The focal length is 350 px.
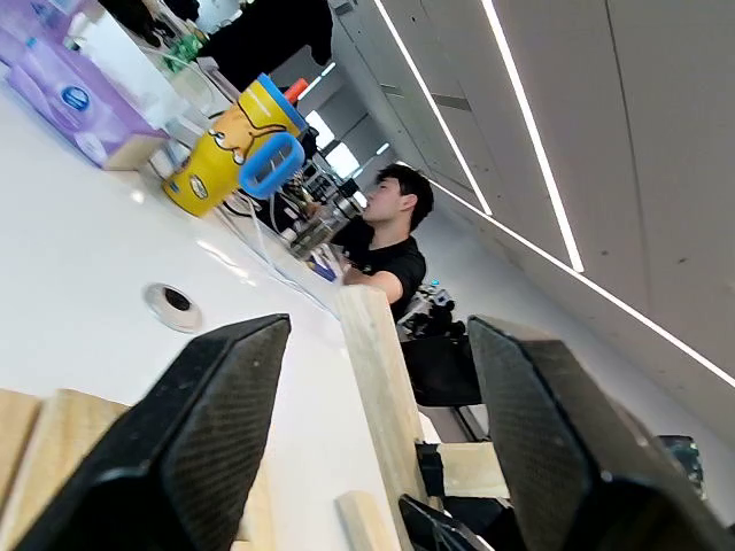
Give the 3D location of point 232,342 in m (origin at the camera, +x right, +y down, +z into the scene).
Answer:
(-0.029, 0.008, 0.071)

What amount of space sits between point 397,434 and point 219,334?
0.437 ft

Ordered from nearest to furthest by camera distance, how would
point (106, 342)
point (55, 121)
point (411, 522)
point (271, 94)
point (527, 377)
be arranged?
point (527, 377) < point (411, 522) < point (106, 342) < point (55, 121) < point (271, 94)

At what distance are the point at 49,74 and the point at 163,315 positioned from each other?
0.934 ft

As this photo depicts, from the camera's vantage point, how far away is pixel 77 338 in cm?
21.5

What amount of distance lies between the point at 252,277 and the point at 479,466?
426 mm

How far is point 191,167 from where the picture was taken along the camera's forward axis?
46.6cm

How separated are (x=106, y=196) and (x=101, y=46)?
17.7cm

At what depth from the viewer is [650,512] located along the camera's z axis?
0.150 feet

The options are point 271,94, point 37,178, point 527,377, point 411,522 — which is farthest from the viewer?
point 271,94

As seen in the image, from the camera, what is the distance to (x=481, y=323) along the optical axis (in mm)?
90

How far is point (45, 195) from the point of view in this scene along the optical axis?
27.7 centimetres

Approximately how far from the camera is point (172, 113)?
1.343ft

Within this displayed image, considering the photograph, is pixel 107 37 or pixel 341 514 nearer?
pixel 341 514

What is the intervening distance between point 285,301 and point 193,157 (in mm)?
233

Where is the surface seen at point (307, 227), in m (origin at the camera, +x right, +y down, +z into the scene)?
(-0.155, -0.169, 0.798)

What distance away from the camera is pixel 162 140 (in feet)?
1.431

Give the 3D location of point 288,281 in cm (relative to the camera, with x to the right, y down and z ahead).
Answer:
(-15.8, -3.5, 63.6)

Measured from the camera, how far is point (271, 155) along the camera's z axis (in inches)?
18.50

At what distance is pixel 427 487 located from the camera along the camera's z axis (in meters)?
0.181

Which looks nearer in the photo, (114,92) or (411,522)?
(411,522)

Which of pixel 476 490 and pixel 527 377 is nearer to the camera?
pixel 527 377

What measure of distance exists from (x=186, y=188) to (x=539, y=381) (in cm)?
52.5
